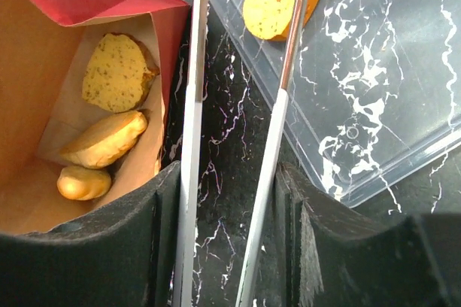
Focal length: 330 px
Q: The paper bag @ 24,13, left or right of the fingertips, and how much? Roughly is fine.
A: left 217 millimeters
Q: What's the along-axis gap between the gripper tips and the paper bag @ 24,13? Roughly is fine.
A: 226 millimeters
